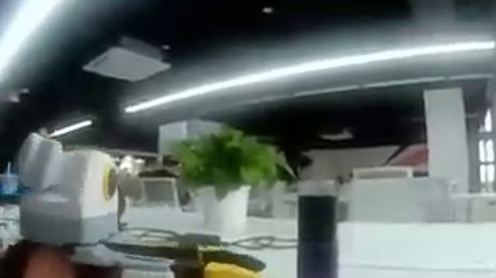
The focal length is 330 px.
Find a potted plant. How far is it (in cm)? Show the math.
Pixel: (228, 160)
Edges: (193, 193), (280, 165)
Size in the image = √((280 - 193)² + (193 - 165)²) = 91 px
Physical size ≈ 26.9 cm
Depth = focal length × physical size / size in the image = 330 × 26.9 / 91 = 97.5 cm
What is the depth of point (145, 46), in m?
3.480
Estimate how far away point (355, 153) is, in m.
4.829
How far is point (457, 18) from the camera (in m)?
2.904
